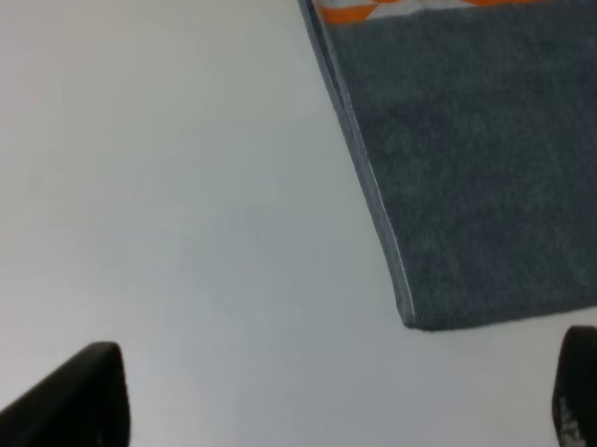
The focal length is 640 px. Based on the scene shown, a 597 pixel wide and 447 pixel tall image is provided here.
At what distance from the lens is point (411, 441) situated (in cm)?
33.2

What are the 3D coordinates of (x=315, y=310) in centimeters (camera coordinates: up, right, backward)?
(-5.1, 1.0, -37.0)

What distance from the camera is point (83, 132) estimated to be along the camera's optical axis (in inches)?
16.81

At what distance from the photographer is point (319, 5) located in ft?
1.492

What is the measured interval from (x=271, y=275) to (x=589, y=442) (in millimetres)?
288

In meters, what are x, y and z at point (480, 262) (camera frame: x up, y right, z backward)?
(-0.022, 0.101, -0.355)

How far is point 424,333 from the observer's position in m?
0.361

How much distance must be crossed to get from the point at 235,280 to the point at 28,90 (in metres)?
0.203

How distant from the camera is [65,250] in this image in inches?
15.13

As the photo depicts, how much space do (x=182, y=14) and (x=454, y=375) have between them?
1.033 feet

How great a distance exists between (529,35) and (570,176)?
11.6 centimetres

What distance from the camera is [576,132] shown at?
1.309 ft

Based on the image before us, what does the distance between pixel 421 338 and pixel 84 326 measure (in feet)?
0.622

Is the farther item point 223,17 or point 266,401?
point 223,17

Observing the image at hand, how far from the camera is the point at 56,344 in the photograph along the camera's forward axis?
0.354 metres

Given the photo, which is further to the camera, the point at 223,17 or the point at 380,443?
the point at 223,17

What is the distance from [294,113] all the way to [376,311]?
0.154 metres

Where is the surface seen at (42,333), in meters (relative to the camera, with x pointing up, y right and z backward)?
(-0.061, -0.141, -0.358)

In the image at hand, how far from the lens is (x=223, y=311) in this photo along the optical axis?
367 millimetres

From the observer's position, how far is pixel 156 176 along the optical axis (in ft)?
1.353
